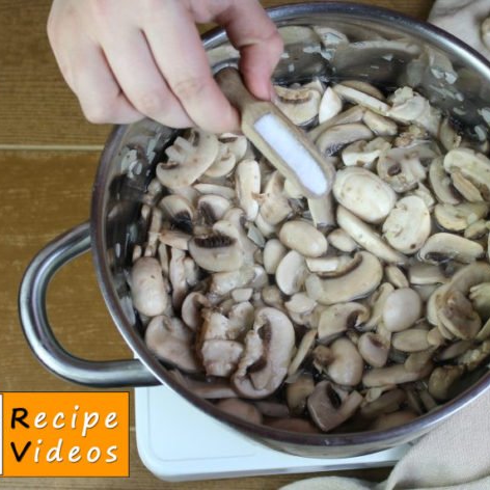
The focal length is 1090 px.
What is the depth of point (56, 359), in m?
0.53
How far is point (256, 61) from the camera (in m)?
0.51
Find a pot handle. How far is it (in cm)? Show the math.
Location: (45, 331)
Opposite edges: (38, 252), (99, 385)
Size in pixels = √((99 − 38)² + (385 − 252)²) = 146 px
Actual size ≈ 7.1 cm
Distance = focal length × actual size / size in pixels = 1090 × 7.1 / 146 = 53.0 cm
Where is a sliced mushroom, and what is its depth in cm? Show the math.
Location: (265, 354)
Opposite edges: (250, 398), (279, 310)
Size in pixels = √((279 − 250)² + (398 − 310)²) = 93 px
Actual size ≈ 5.0 cm
Distance = focal length × actual size / size in pixels = 1090 × 5.0 / 93 = 58.6 cm
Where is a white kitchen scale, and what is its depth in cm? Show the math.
Location: (218, 444)
Opposite edges: (135, 430), (390, 465)
Size in pixels = √((390 − 135)² + (465 − 430)²) = 257 px
Actual size ≈ 14.7 cm
Distance = focal length × actual size / size in pixels = 1090 × 14.7 / 257 = 62.3 cm
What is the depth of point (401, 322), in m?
0.61
